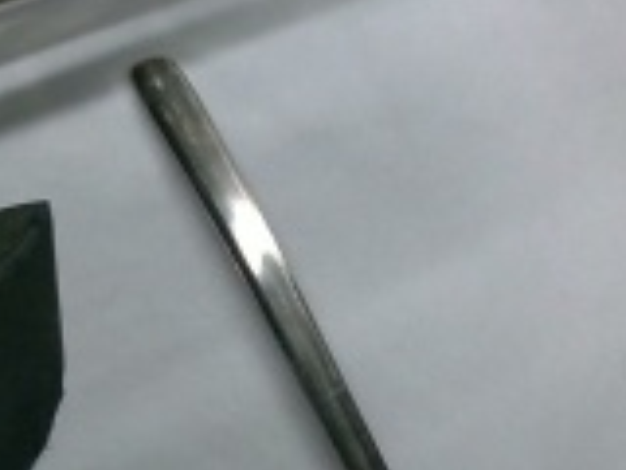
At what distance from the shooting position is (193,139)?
6.25 inches

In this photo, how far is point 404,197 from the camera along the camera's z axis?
0.538 feet

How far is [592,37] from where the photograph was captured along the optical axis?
18.0 centimetres

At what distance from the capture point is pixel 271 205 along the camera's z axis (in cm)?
15.9

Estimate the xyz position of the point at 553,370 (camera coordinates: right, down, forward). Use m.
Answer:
(0.045, 0.025, 0.161)

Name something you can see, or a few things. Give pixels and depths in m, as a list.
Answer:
- white desk [557, 135]: 0.173 m
- slim silver metal spoon [291, 311]: 0.154 m

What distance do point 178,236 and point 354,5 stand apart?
60mm

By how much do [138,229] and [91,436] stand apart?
0.037 meters

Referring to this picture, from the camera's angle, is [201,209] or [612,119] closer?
[201,209]

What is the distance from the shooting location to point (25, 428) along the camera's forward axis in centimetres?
8.7

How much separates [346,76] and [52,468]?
90 mm

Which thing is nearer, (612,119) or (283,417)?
(283,417)

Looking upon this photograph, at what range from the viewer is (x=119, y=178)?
0.155m

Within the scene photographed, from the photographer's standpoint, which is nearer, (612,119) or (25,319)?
(25,319)

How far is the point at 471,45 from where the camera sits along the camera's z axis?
175 millimetres

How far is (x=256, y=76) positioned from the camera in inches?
6.47

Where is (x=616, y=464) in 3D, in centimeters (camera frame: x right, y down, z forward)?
(5.6, 4.2, 15.9)

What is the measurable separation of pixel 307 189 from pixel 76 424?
0.192 feet
